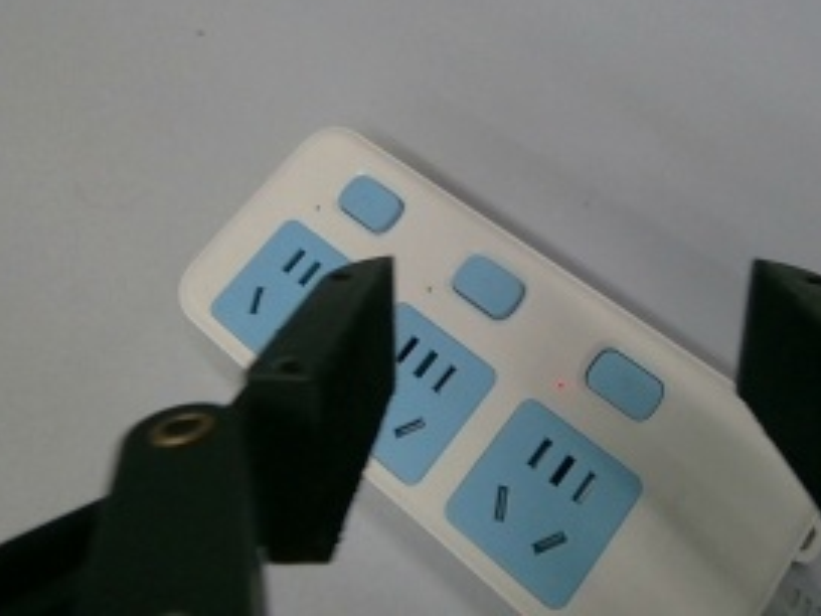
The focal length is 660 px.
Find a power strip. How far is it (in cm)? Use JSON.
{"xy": [578, 457], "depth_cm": 15.0}
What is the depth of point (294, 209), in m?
0.185
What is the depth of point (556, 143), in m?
0.214
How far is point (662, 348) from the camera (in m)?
0.157
